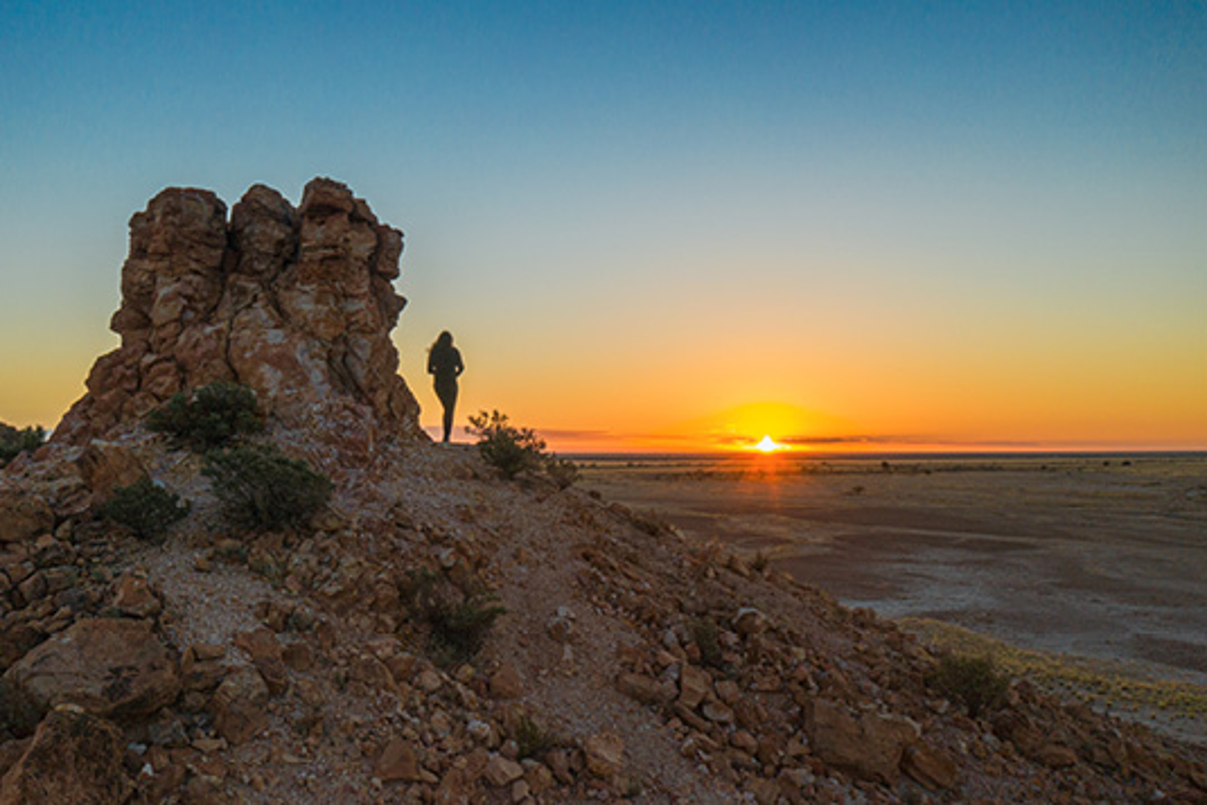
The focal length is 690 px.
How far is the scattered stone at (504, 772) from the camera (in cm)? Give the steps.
Endpoints: (483, 771), (524, 771)
Actual size: about 34.8 cm
Size in the image = 524 - 483 = 41 px
Distance = focal length * actual size / size in the image = 690 * 34.8 / 41 = 585.7 cm
